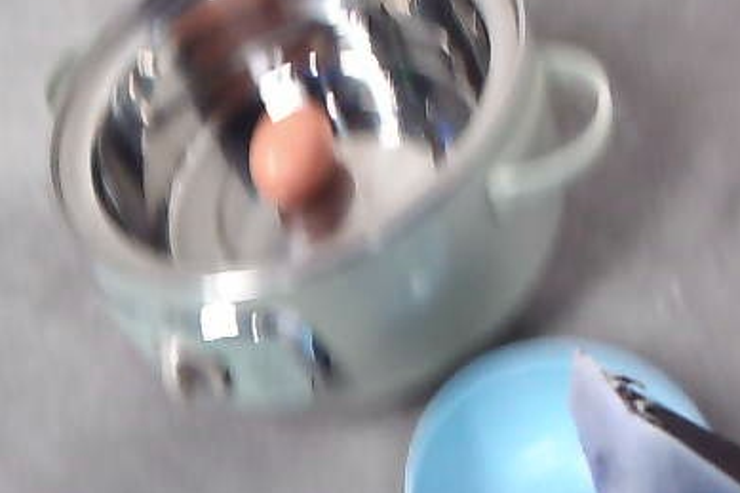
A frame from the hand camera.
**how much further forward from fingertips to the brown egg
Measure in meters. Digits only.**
0.309

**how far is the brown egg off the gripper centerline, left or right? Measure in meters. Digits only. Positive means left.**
-0.003

